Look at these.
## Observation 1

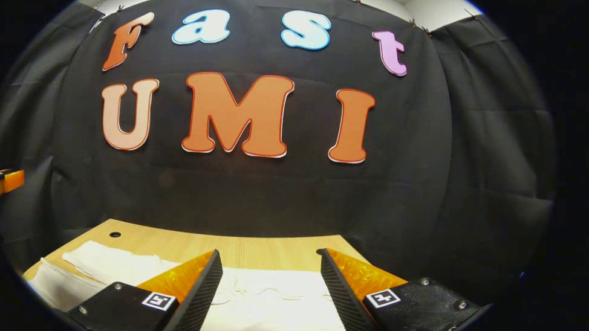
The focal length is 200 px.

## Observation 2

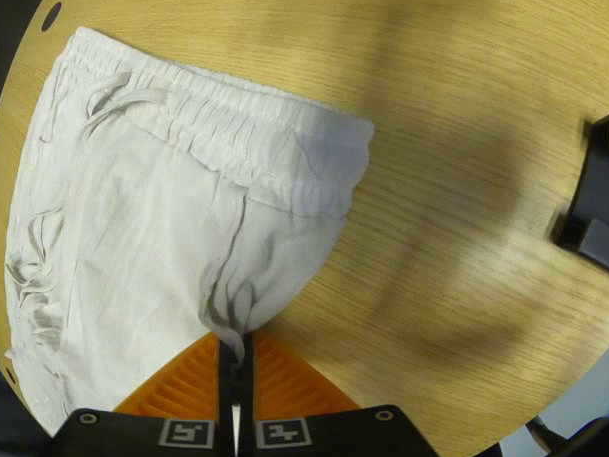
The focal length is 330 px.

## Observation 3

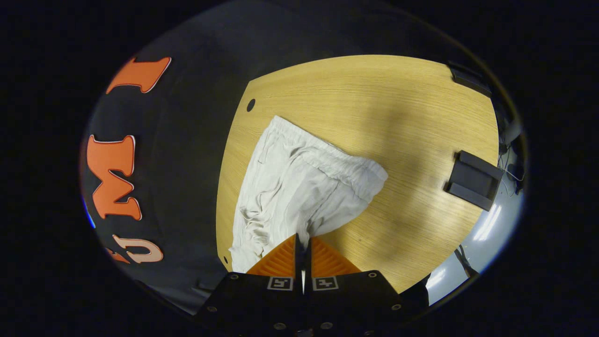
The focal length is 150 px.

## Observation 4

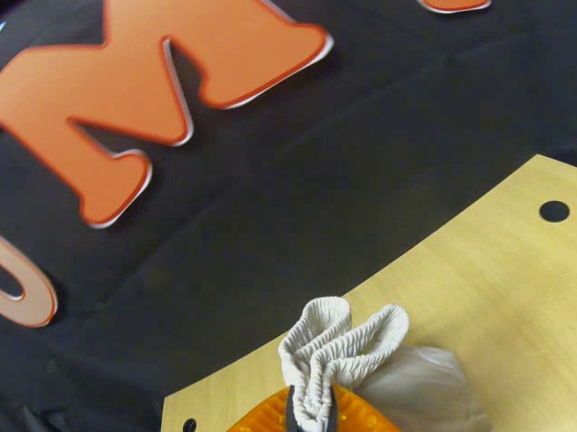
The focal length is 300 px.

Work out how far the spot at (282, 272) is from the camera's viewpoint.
About 40.8 cm.
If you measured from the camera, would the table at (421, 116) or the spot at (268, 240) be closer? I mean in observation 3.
The table at (421, 116).
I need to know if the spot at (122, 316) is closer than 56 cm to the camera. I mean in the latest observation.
Yes.
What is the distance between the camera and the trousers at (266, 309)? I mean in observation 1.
About 32.0 cm.
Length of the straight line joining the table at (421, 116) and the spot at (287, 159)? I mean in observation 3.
About 24.3 cm.
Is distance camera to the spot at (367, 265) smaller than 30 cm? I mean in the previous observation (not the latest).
Yes.
